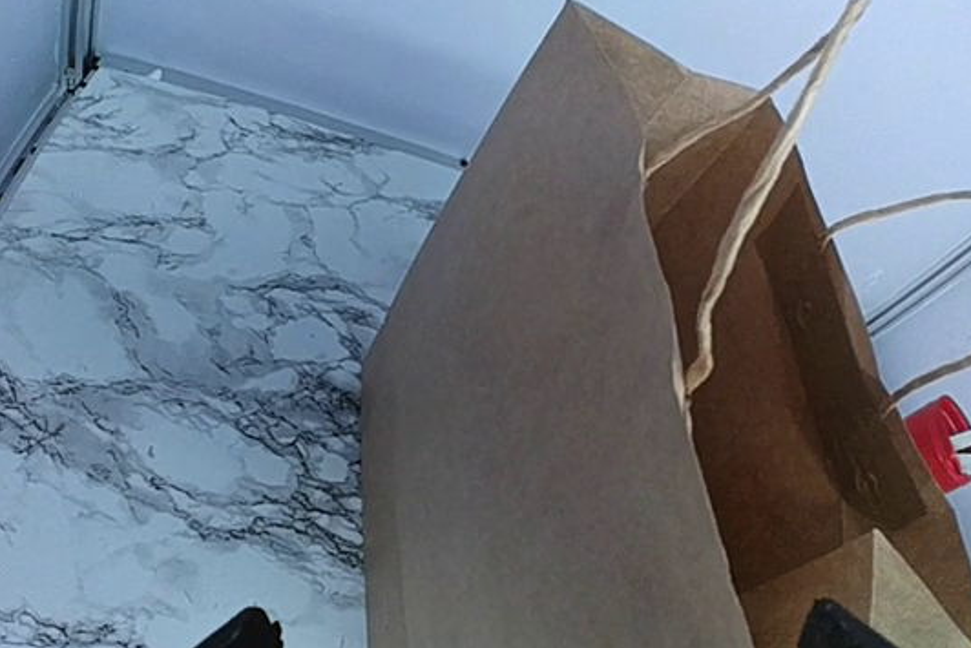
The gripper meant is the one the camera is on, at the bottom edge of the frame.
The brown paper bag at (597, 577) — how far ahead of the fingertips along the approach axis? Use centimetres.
6.2 centimetres.
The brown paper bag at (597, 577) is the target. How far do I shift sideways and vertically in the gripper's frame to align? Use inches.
Right 0.7 inches, down 2.0 inches.
